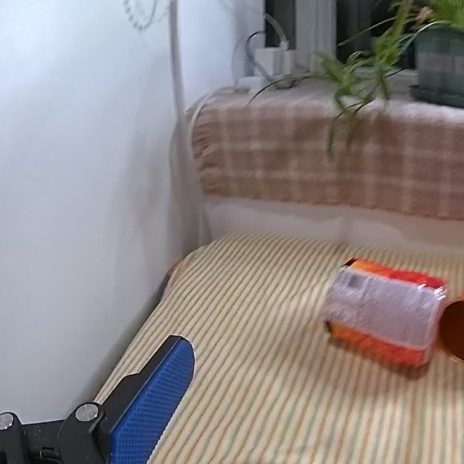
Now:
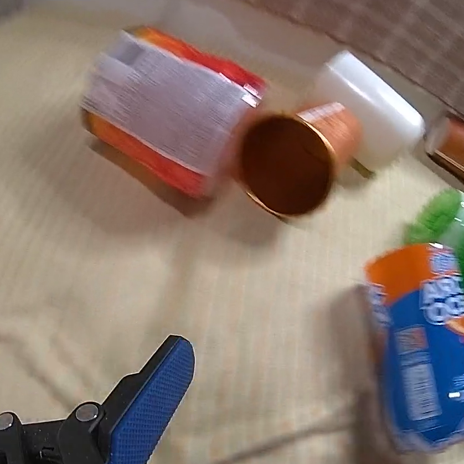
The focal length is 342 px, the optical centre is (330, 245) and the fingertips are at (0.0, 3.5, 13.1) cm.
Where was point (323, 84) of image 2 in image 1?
out of view
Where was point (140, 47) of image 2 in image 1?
[360, 276]
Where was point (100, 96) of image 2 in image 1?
[341, 312]
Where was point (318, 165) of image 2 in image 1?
out of view
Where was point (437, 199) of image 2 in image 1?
out of view
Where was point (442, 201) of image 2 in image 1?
out of view
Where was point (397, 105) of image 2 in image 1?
out of view
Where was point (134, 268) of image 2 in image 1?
[382, 417]
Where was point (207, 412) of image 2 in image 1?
out of view
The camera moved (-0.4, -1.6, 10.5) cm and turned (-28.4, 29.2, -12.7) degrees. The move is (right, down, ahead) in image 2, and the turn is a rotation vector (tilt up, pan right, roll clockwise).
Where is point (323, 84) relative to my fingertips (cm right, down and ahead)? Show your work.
Same point in image 1: out of view, so can't triangulate
Depth ≈ 25.5 cm
Right of the camera ≈ -0.6 cm
Down from the camera ≈ -13.0 cm
Offset = (right, down, depth) − fingertips = (-0.6, -13.0, 25.5) − (0.0, 3.5, 13.1) = (-0.6, -16.5, 12.4) cm
Between the fingers? no
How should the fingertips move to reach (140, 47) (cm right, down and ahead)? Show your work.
Same point in image 1: (360, 276)
Lens distortion: too large to triangulate
Depth ≈ 14.5 cm
Right of the camera ≈ -10.6 cm
Down from the camera ≈ -11.0 cm
Offset = (right, down, depth) − fingertips = (-10.6, -11.0, 14.5) − (0.0, 3.5, 13.1) = (-10.6, -14.5, 1.4) cm
Between the fingers? no
